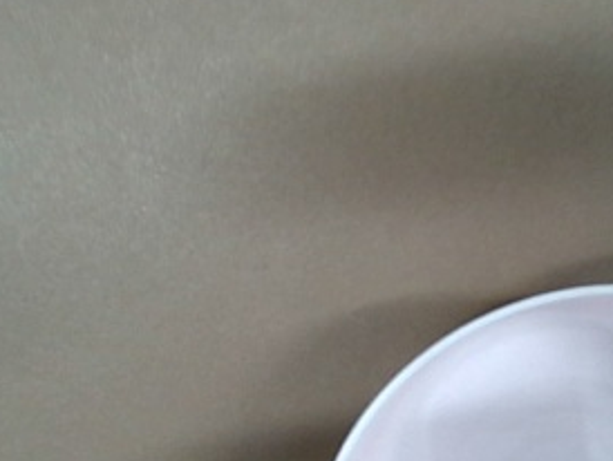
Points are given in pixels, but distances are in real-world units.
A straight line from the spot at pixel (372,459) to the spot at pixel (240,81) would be 0.091 m long.
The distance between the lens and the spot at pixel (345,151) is 0.201 m.
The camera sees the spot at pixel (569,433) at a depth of 0.196 m.
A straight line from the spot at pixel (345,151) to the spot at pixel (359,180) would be 0.007 m long.
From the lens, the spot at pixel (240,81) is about 0.201 m away.
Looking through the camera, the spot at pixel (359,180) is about 0.201 m away.
